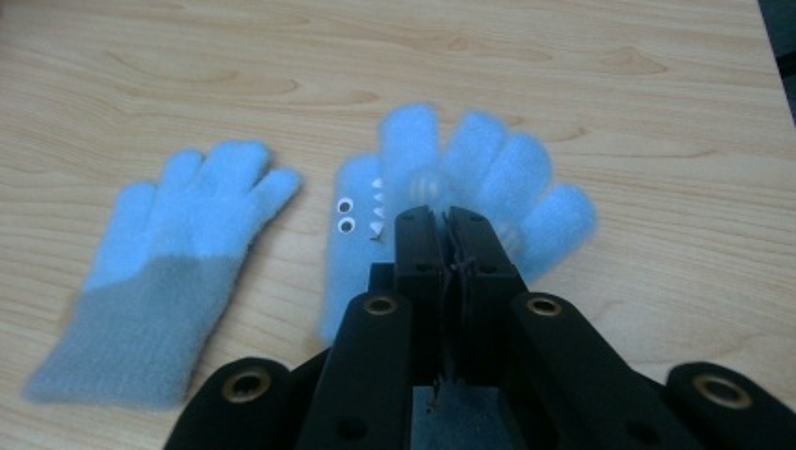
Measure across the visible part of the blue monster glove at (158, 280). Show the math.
Real size ≈ 12.9 cm
Edge pixels: (92, 402), (235, 141)
Size in pixels = sqrt((235 - 92)^2 + (402 - 141)^2) = 298 px
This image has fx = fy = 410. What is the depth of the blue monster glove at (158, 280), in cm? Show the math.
Depth = focal length * real size / size in pixels = 410 * 12.9 / 298 = 17.7 cm
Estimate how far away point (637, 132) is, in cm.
21.8
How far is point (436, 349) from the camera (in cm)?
8.0
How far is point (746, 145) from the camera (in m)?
0.21
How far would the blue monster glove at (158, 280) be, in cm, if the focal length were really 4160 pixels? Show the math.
Depth = focal length * real size / size in pixels = 4160 * 12.9 / 298 = 180.1 cm
